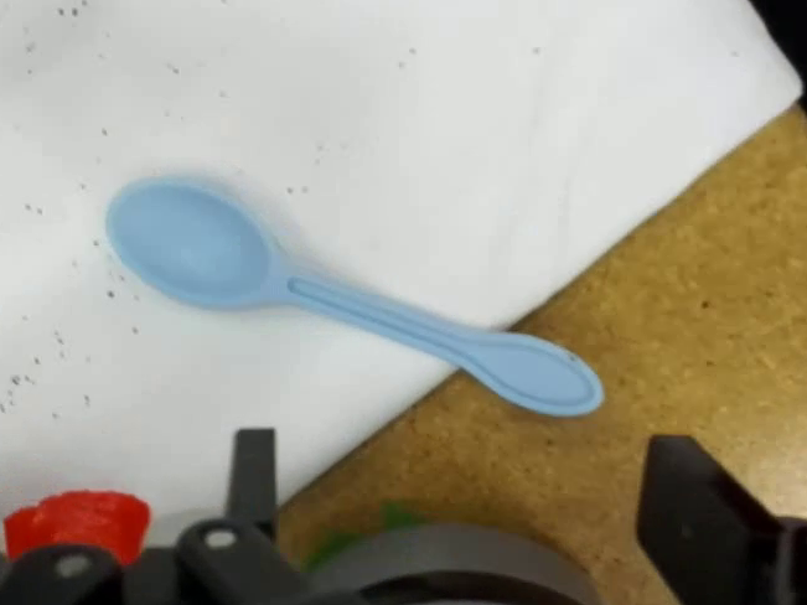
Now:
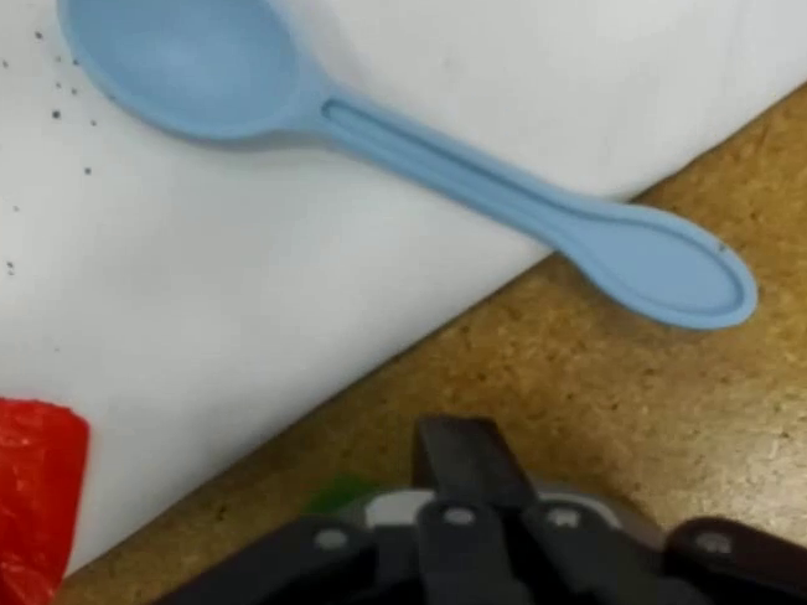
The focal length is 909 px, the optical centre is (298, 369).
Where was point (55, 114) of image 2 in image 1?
[110, 294]
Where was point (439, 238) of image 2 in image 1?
[380, 361]
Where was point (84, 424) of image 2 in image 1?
[145, 505]
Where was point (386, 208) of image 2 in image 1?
[341, 343]
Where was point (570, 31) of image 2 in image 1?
[456, 216]
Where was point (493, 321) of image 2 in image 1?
[431, 414]
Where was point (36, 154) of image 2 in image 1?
[99, 322]
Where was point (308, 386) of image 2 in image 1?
[299, 468]
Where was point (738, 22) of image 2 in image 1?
[571, 202]
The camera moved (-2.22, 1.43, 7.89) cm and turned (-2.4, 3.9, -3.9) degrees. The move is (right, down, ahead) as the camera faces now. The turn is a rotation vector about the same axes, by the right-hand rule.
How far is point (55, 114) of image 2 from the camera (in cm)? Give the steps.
In image 1: (110, 294)
Lens distortion: small
Corrected for the turn = (110, 294) rotated by (2.4, -3.9, 3.9) degrees = (50, 239)
Disparity in y = 239 - 114 = 125 px
Pixels from centre = 239 - 369 = -130 px
Depth = (focal length * move down - pixels from centre * move ahead) / disparity = (909 * 1.43 - (-130) * 7.89) / 125 = (1299.87 - (-1025.7)) / 125 = 2325.57 / 125 = 18.6 cm
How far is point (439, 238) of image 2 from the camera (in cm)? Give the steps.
In image 1: (380, 361)
Lens distortion: small
Corrected for the turn = (380, 361) rotated by (2.4, -3.9, 3.9) degrees = (320, 326)
Disparity in x = 320 - 439 = -119 px
Pixels from centre = 320 - 298 = 22 px
Depth = (focal length * move right - pixels from centre * move ahead) / disparity = (909 * (-2.22) - 22 * 7.89) / (-119) = (-2017.98 - 173.58) / (-119) = -2191.56 / (-119) = 18.4 cm
